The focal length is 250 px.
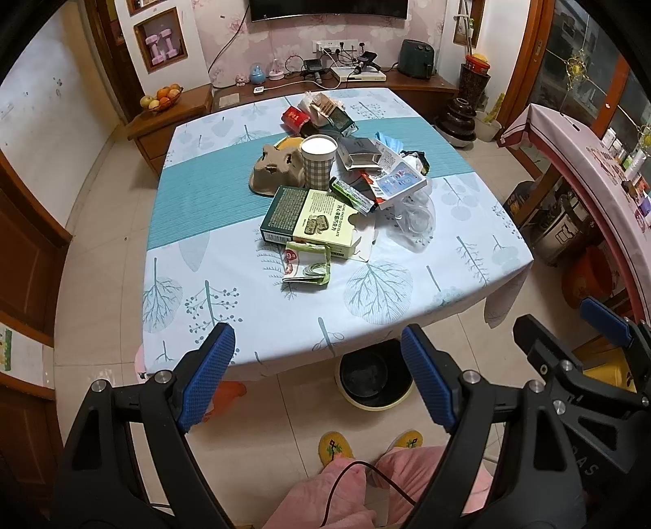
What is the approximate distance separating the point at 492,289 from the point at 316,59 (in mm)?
1721

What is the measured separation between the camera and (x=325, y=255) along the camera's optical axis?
13.38 inches

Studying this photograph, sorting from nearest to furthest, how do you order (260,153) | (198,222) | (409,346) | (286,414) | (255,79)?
(409,346)
(198,222)
(260,153)
(286,414)
(255,79)

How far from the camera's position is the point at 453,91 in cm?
150.1

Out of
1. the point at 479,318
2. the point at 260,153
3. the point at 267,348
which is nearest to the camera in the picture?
the point at 267,348

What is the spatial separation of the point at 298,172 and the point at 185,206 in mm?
221

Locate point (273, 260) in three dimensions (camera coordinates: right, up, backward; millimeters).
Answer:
(-68, -5, -358)

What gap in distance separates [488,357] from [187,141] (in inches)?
54.03

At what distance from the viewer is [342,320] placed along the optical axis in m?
0.312

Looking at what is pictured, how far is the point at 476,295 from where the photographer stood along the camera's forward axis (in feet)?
1.115

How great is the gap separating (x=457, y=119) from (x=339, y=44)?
1039 millimetres

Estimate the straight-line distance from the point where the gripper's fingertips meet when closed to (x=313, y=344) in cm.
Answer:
18.4

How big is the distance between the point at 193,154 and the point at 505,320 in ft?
4.597

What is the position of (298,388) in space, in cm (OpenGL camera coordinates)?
(-8.2, -50.2, -87.0)

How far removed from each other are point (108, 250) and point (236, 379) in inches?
58.67

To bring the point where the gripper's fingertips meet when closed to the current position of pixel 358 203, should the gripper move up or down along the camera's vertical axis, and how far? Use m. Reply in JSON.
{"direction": "up", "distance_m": 0.113}

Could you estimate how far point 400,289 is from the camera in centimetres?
33.0

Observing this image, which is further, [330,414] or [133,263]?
[133,263]

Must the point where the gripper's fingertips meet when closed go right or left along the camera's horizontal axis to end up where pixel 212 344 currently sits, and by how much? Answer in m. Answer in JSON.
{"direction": "left", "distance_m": 0.045}

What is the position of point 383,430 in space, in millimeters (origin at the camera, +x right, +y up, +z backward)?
(241, -662, -769)

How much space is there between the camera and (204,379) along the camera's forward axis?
8.1 cm

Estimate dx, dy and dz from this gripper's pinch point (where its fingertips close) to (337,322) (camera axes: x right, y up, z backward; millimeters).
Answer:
(23, -48, -181)

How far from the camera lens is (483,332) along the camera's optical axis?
36.91 inches

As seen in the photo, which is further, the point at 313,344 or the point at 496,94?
the point at 496,94

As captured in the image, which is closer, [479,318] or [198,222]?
[198,222]

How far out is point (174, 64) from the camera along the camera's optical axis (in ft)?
3.408

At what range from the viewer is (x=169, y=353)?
290 millimetres
